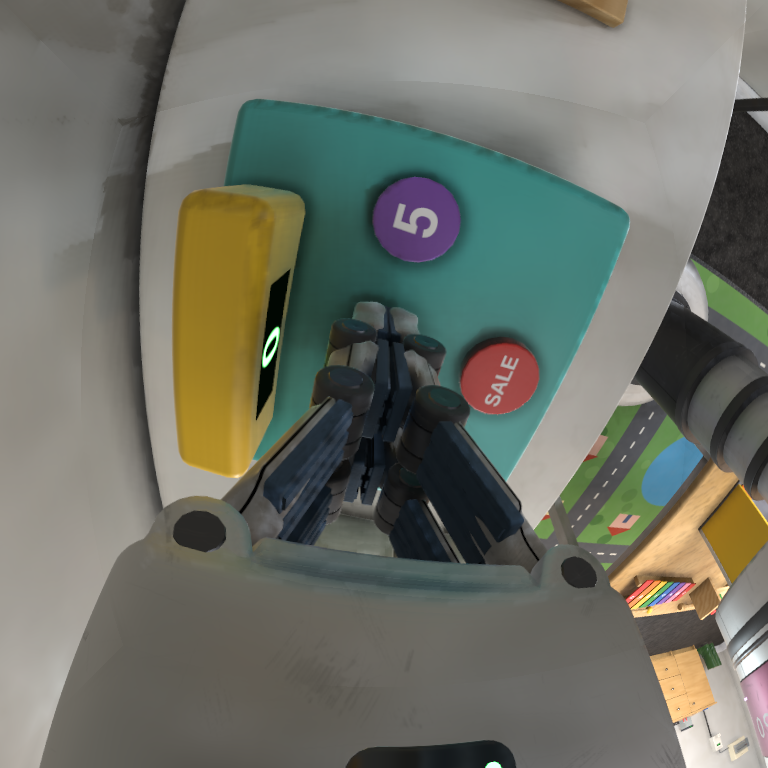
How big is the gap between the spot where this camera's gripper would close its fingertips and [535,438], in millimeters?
216

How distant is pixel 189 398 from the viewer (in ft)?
0.447

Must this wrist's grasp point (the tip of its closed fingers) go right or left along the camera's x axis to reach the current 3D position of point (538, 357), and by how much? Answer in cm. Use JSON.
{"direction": "right", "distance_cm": 8.1}

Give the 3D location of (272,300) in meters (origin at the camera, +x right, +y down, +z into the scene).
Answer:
(-0.041, -0.030, 0.134)

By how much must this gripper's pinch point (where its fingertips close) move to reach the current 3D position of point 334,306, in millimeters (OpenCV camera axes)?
(-19, -33, 25)

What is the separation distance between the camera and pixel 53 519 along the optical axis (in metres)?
0.209

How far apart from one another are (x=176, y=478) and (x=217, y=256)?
0.332m

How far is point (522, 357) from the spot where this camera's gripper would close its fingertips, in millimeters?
74

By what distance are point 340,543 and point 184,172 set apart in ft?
1.083

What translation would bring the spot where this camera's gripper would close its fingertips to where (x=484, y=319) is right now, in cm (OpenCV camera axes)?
(5.1, -2.7, 2.4)

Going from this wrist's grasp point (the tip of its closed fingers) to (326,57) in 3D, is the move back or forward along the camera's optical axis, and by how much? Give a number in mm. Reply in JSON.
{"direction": "forward", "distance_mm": 28}

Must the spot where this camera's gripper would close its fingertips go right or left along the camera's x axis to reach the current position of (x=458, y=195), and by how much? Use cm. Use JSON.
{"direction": "right", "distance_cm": 3.5}

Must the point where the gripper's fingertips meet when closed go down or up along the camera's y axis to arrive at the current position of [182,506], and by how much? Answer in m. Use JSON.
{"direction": "down", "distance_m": 0.021}

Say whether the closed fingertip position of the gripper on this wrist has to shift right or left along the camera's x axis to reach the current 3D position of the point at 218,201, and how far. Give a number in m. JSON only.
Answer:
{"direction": "left", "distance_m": 0.047}

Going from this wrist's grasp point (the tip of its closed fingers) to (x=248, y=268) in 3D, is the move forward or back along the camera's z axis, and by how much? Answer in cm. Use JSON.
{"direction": "back", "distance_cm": 3.7}

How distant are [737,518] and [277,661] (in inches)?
39.82

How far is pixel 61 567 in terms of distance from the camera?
0.217 m

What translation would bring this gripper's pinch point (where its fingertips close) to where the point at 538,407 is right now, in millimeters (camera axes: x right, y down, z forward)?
(87, 15, 47)

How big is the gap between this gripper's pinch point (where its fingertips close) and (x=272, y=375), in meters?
0.050

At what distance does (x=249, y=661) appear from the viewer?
33 mm
